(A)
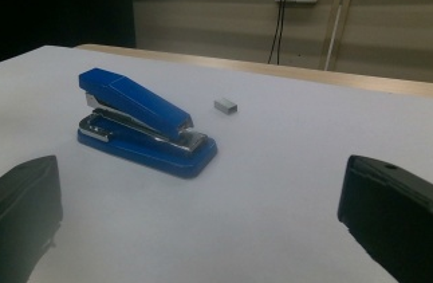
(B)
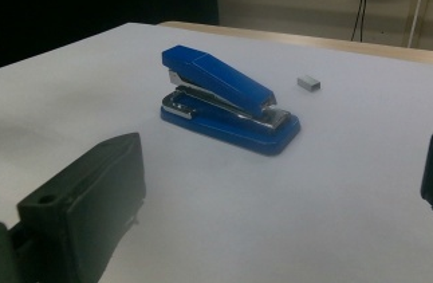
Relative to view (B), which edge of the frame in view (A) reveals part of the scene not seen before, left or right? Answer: Right
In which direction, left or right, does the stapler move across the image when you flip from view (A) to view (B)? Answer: Right
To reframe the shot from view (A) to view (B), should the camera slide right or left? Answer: Left
